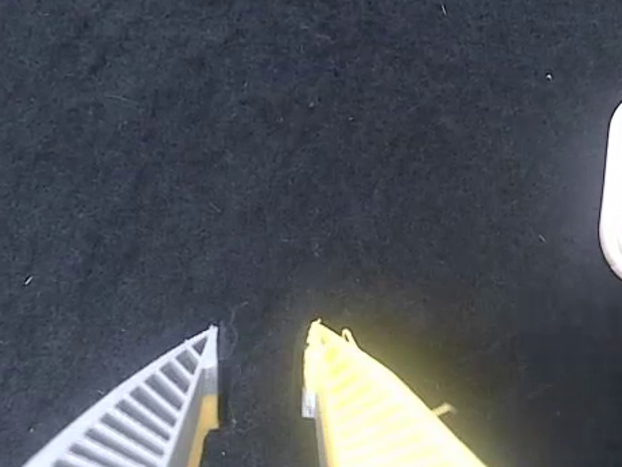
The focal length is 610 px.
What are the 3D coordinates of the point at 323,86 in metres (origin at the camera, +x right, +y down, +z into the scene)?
(0.004, -0.049, 0.209)

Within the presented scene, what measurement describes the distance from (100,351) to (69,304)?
0.017 metres

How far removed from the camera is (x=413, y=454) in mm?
97

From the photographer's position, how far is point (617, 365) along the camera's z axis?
0.660 ft

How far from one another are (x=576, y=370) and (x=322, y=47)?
135 mm

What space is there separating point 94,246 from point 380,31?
0.121m

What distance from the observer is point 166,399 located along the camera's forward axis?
0.107m

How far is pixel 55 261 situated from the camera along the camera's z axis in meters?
0.184

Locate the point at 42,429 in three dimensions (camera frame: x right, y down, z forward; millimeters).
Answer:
(-78, 57, 174)

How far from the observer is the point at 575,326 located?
0.202 m

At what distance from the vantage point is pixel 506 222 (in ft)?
0.680

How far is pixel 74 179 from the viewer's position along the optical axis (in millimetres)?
191

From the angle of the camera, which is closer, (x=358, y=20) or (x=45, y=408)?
(x=45, y=408)

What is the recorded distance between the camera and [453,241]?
203 millimetres

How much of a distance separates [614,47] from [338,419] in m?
0.187

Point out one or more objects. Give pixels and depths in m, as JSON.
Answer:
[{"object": "black table", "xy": [74, 146], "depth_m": 0.193}]
